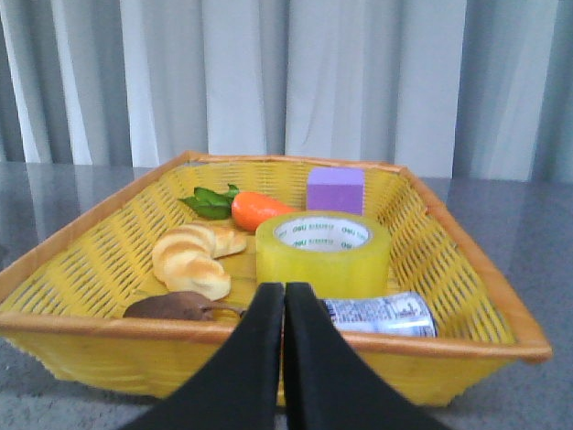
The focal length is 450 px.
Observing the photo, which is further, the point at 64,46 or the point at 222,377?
the point at 64,46

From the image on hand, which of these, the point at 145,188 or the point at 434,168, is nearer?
the point at 145,188

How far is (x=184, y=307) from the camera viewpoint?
295 millimetres

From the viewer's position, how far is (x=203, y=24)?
2.232 ft

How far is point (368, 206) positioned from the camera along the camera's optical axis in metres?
0.543

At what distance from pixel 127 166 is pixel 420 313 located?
665mm

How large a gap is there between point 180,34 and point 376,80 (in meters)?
0.313

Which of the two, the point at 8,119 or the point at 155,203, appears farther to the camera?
the point at 8,119

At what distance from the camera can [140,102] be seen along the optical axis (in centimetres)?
74.6

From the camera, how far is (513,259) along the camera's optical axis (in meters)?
0.436

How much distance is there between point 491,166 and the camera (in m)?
0.713

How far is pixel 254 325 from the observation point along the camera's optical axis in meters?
0.090

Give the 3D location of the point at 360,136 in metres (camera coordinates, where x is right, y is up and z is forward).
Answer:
(0.120, 0.127, 0.725)

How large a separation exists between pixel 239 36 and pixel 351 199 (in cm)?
35.7

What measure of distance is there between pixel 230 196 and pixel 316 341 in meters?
0.434

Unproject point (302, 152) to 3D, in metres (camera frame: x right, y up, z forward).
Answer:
(0.027, 0.105, 0.745)

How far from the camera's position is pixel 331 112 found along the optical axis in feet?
2.333
